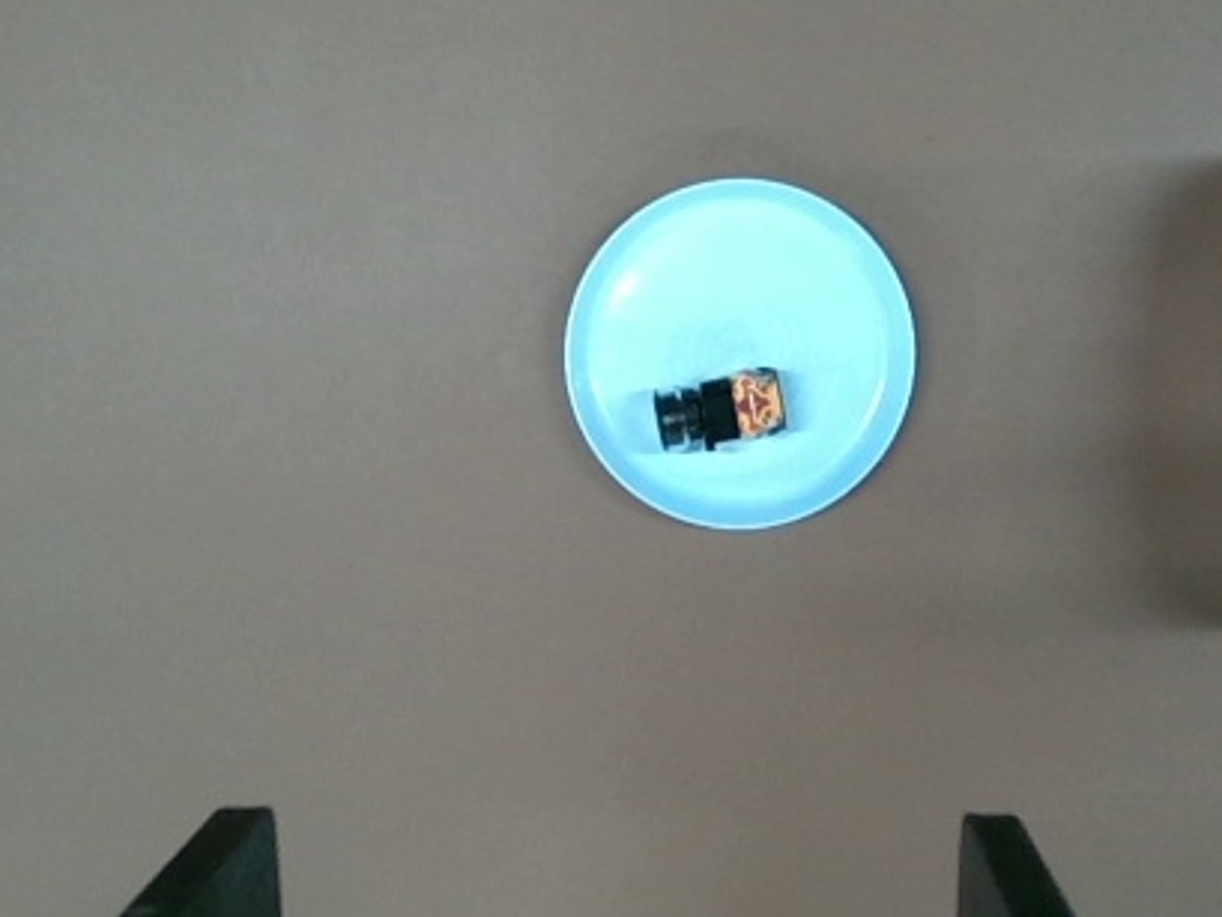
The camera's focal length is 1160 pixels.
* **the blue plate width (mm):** 187
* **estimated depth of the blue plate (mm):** 624
